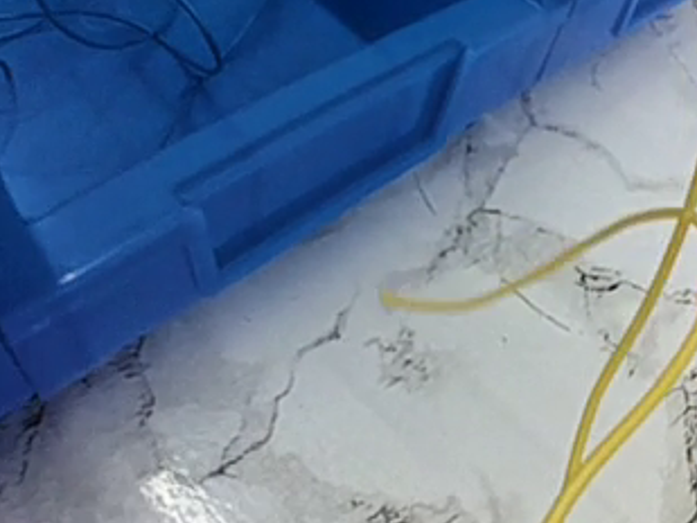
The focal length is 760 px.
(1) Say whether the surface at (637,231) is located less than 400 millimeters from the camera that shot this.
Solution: yes
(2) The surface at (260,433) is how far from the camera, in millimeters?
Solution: 169 millimeters from the camera.
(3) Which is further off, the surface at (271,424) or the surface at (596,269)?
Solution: The more distant is the surface at (596,269).
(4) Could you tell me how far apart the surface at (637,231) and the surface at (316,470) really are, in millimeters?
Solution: 117 millimeters or so.
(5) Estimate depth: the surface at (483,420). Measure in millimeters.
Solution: Depth: 176 millimeters.
